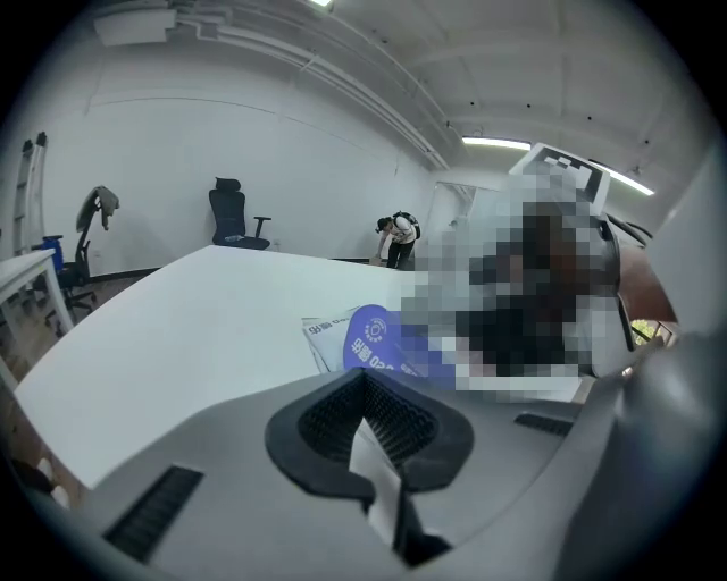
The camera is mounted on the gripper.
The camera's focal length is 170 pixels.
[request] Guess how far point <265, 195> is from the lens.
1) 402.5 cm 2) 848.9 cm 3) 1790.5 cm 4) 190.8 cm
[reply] 4) 190.8 cm
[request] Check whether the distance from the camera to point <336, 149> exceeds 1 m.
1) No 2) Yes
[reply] 2) Yes
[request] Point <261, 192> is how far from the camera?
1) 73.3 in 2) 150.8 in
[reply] 1) 73.3 in
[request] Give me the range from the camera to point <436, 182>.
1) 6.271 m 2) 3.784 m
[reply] 2) 3.784 m
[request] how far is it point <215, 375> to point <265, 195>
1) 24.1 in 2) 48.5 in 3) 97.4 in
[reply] 3) 97.4 in
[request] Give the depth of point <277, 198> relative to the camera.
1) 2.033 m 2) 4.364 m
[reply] 1) 2.033 m
